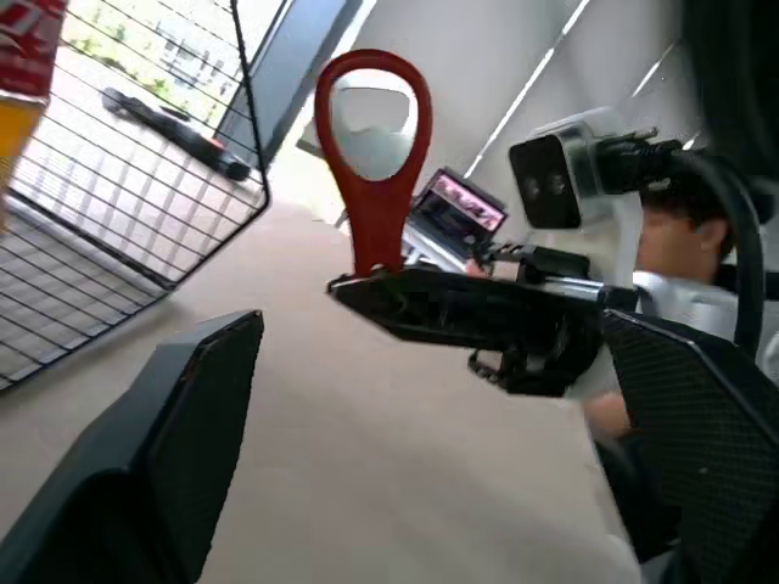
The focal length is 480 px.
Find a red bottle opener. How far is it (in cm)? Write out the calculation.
Pixel: (377, 203)
Edge pixels: (373, 50), (373, 267)
Size in pixels = 267 - 50 = 217 px
Actual size: about 7.4 cm
Depth = focal length * actual size / size in pixels = 480 * 7.4 / 217 = 16.4 cm
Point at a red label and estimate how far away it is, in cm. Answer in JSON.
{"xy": [31, 23], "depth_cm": 16.2}
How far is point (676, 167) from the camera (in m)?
0.169
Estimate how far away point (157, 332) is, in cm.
23.0
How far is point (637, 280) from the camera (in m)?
0.209
